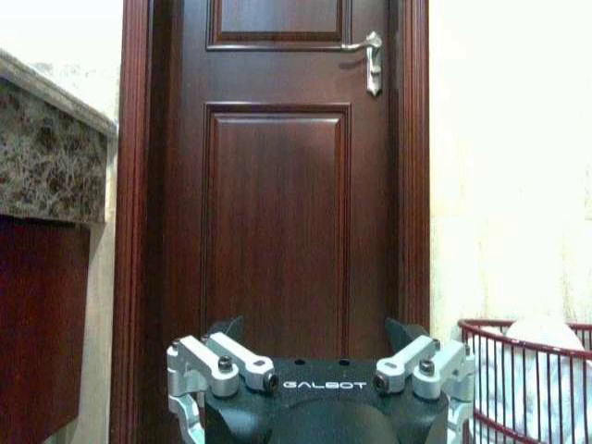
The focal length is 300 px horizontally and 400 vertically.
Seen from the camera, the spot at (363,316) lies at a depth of 87.7 cm.
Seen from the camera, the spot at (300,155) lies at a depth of 90.5 cm.
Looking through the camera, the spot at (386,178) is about 89.2 cm away.
